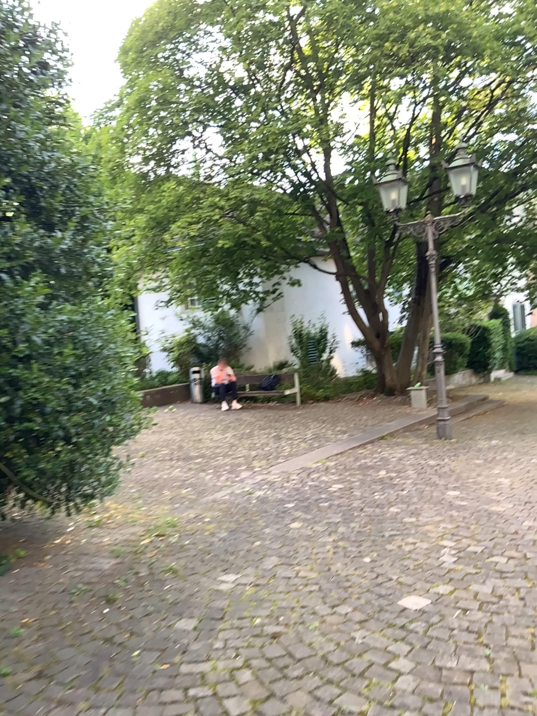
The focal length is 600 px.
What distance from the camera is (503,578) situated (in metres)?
3.17

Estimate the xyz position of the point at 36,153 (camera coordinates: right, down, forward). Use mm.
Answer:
(-1258, -1069, 3264)

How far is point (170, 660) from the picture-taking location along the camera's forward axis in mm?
2521

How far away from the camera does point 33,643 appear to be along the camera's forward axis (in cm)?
274

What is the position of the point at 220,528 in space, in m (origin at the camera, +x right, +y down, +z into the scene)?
(-0.34, 1.32, 4.43)

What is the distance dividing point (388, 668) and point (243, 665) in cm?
58

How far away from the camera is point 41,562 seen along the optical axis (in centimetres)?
378

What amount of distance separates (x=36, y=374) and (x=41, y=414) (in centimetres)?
37

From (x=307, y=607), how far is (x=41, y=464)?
1655mm

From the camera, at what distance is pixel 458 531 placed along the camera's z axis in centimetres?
400

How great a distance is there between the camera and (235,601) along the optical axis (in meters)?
3.09

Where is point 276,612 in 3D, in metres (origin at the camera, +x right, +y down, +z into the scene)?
(0.05, 1.28, 2.92)

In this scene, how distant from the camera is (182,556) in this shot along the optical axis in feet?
12.5

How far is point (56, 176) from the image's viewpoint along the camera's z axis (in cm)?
337

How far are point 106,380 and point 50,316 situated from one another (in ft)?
1.95

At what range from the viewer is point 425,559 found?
3.52 meters
